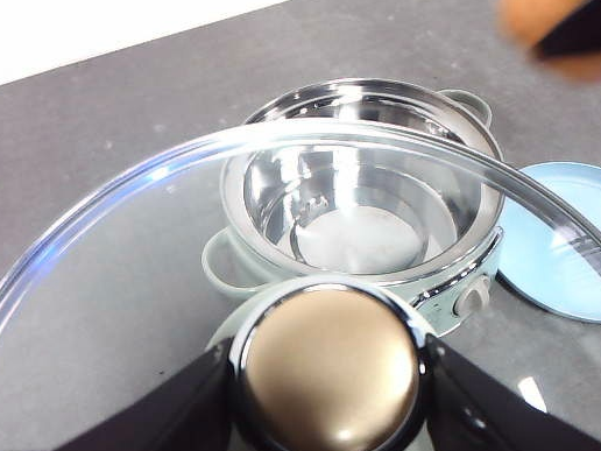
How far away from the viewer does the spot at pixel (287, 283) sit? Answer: 11.6 centimeters
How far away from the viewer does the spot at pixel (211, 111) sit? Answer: 71.6 centimeters
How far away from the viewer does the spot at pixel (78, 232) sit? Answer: 16.1 centimeters
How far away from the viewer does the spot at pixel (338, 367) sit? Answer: 10.4 centimeters
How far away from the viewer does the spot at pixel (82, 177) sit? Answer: 65.4 centimeters
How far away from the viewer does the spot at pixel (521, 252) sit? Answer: 53.3 centimeters
